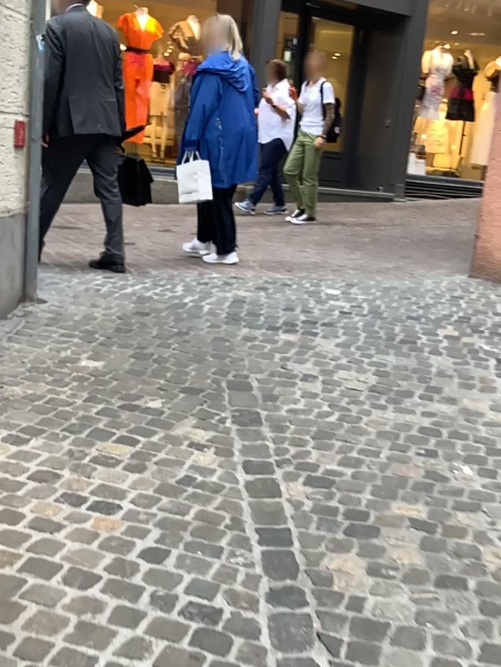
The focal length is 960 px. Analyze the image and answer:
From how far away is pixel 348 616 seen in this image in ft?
7.98

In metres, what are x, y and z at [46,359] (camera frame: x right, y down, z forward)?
(-0.86, 0.11, 4.16)

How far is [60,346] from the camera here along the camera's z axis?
14.3ft

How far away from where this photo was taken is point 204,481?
3146mm

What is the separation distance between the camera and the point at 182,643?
2.24m

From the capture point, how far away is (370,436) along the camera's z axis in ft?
11.9

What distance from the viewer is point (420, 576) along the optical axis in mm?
2649

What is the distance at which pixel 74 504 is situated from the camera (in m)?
2.87

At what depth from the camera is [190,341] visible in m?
4.65

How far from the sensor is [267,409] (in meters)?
3.85

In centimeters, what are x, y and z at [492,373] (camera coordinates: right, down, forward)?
(112, 18, 441)

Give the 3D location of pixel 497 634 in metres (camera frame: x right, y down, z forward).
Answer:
(0.62, 0.76, 2.37)
